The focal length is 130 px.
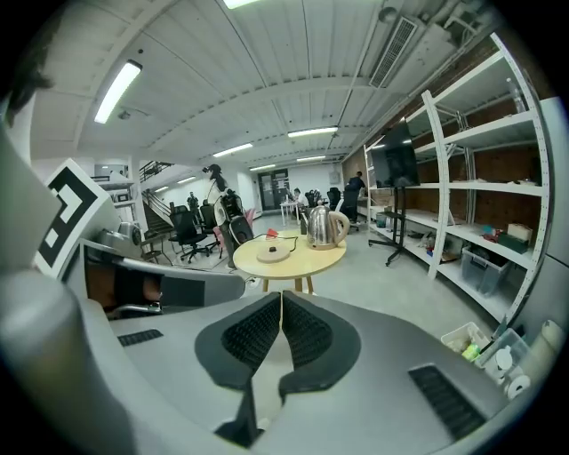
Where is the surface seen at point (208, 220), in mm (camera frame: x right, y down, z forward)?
(-1725, -80, 2913)

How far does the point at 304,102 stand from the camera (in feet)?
7.196

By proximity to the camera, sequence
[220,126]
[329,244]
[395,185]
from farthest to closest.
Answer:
1. [220,126]
2. [395,185]
3. [329,244]

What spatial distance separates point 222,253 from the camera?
261.1 centimetres

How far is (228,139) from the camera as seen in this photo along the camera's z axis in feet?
11.139

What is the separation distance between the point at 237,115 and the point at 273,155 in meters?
3.108

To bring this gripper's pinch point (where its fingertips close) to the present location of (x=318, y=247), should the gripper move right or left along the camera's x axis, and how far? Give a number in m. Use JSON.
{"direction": "right", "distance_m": 0.175}

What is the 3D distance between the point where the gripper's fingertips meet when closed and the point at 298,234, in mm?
788

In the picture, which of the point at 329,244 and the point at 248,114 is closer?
the point at 329,244

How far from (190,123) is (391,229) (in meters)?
4.666

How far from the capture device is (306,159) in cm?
517.5

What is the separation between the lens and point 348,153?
4934 millimetres

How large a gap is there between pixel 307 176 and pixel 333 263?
5410 millimetres

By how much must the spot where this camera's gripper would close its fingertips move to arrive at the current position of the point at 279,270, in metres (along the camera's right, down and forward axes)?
(-0.002, 0.117, 0.369)

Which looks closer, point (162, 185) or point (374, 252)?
point (374, 252)

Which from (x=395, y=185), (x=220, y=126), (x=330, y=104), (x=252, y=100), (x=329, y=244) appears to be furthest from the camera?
(x=220, y=126)

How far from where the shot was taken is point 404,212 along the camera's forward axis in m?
1.465

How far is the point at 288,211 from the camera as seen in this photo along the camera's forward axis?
5.559m

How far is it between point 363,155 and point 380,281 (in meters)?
4.390

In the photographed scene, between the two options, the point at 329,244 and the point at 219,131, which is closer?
the point at 329,244

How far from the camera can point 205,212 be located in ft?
9.529

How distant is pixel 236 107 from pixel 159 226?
20.230 feet

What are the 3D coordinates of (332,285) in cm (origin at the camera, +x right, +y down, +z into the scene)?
(55.0, 67.8, 135.0)

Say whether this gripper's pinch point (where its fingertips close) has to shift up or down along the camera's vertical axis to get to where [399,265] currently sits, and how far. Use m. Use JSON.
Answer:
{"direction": "down", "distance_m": 0.486}

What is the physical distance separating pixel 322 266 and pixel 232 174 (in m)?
5.483

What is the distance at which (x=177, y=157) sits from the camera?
349.9cm

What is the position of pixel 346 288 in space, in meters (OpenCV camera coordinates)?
(0.678, 0.678, 1.258)
